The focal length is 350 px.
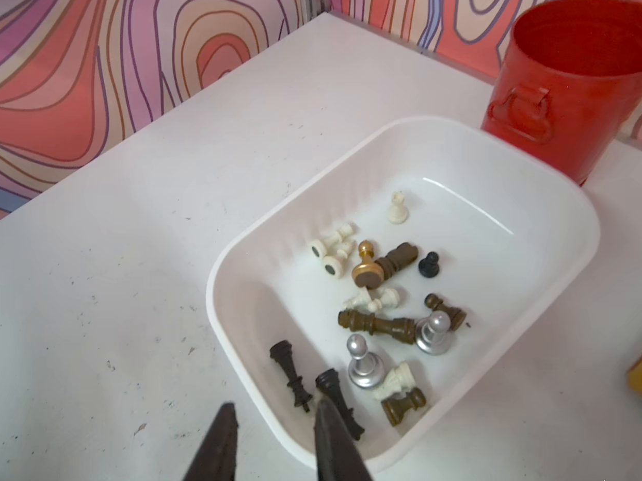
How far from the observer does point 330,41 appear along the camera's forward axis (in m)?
0.507

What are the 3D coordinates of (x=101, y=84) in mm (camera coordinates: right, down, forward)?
(-305, -203, 437)

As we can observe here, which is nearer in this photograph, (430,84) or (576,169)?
(576,169)

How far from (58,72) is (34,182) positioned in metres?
0.155

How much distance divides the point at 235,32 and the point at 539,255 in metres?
0.498

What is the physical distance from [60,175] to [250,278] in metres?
0.389

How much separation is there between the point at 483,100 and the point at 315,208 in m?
0.241

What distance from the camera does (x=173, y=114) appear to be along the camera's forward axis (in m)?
0.459

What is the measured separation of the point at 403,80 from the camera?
17.40 inches

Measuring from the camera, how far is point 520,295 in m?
0.289

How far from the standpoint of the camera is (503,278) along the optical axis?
296 millimetres

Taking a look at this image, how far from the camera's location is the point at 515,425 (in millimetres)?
247

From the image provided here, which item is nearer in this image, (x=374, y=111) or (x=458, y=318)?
(x=458, y=318)

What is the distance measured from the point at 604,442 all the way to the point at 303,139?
1.116 feet

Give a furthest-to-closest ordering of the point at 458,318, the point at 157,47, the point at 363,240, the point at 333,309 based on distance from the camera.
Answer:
1. the point at 157,47
2. the point at 363,240
3. the point at 333,309
4. the point at 458,318

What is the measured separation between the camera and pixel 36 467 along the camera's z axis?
0.249 metres

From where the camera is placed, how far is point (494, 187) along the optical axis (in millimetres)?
304

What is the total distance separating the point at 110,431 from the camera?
0.850 ft

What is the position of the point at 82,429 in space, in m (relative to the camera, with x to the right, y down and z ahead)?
(-0.190, 0.140, 0.261)

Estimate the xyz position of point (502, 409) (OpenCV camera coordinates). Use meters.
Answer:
(0.118, 0.103, 0.252)

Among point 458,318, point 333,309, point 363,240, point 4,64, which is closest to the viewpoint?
point 458,318

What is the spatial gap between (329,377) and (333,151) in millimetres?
231

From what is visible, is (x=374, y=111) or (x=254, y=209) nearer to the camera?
(x=254, y=209)
